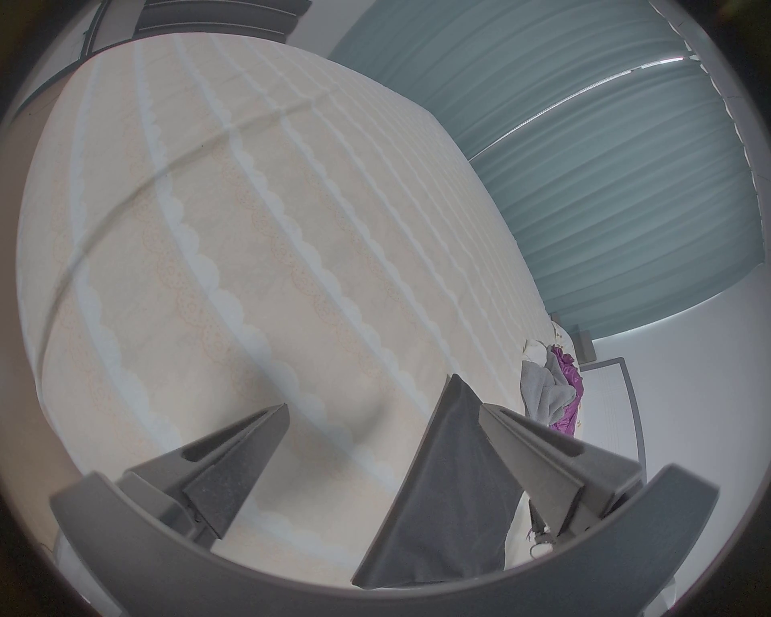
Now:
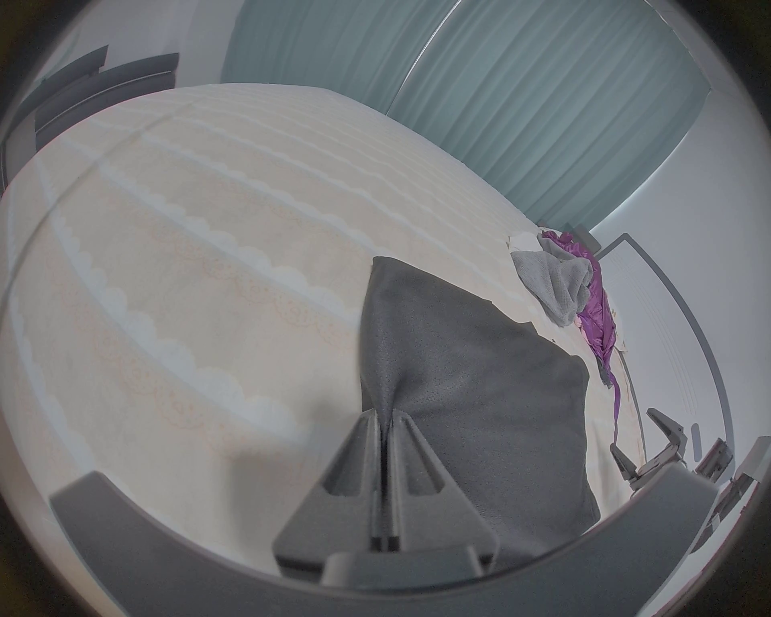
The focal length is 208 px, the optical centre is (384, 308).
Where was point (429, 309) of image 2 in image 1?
[467, 417]
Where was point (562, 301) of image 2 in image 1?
[541, 414]
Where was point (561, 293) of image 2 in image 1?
[543, 407]
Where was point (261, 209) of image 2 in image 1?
[395, 308]
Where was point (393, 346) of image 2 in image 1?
[446, 441]
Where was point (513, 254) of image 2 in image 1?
[524, 363]
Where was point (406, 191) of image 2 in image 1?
[476, 293]
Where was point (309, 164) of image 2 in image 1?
[424, 250]
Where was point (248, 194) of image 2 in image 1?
[386, 284]
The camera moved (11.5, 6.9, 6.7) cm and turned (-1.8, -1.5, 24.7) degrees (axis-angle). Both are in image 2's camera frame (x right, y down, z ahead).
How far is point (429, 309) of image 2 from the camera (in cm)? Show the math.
In image 1: (467, 417)
Lens distortion: too large to triangulate
Depth ≈ 15.6 cm
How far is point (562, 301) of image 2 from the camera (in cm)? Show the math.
In image 1: (541, 414)
Lens distortion: too large to triangulate
Depth ≈ 29.6 cm
